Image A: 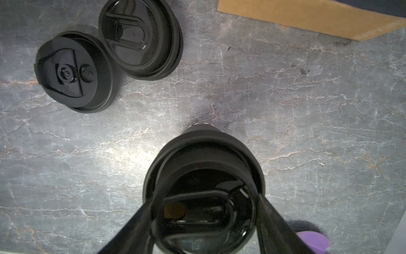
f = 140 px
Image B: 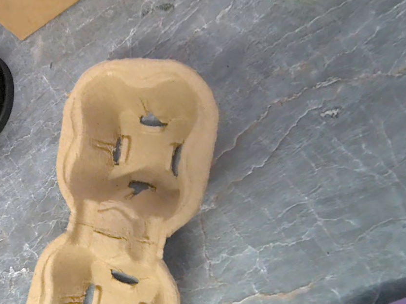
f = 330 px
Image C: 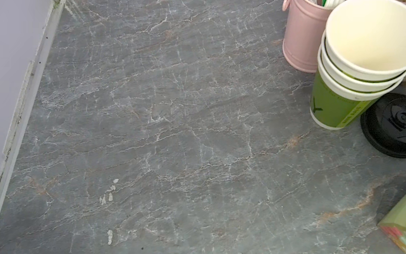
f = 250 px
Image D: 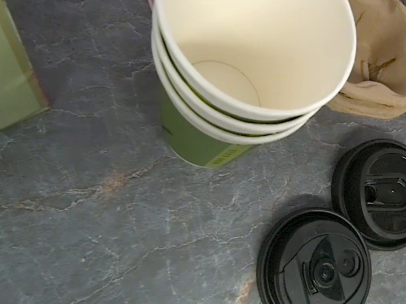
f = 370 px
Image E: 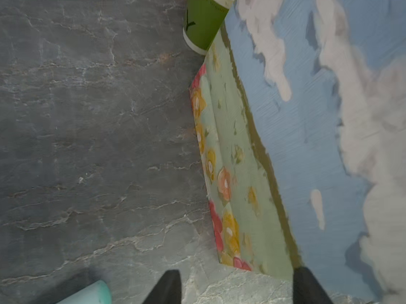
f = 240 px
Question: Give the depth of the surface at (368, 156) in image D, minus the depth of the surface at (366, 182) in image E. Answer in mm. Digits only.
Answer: 176

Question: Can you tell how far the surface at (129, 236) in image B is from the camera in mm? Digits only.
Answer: 198

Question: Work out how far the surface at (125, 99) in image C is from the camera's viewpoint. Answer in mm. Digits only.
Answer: 420

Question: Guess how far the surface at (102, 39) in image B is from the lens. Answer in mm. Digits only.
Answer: 275

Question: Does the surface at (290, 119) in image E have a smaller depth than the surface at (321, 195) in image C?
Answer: Yes

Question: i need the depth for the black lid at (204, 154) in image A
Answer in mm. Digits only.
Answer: 86

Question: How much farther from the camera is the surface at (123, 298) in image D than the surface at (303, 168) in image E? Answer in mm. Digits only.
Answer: 117

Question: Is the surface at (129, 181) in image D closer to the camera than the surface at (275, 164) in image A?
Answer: No

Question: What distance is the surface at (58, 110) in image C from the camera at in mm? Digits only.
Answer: 433

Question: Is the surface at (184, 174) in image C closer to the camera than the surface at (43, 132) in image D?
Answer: No

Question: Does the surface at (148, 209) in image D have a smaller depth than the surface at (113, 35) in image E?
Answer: Yes

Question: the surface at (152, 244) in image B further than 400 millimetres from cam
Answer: No

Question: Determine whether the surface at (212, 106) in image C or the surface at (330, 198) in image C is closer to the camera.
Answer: surface at (330, 198) in image C

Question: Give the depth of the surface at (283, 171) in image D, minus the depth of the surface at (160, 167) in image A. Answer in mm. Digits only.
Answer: 203

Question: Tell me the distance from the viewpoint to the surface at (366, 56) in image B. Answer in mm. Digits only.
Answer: 243

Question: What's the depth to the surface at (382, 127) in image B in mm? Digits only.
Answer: 234

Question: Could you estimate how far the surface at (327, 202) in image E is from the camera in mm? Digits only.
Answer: 126

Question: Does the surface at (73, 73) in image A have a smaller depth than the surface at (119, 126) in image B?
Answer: Yes

